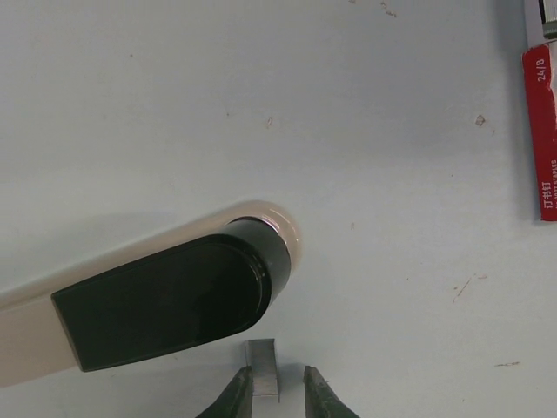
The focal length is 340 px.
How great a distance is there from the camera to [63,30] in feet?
0.373

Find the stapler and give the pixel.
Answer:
[165,305]
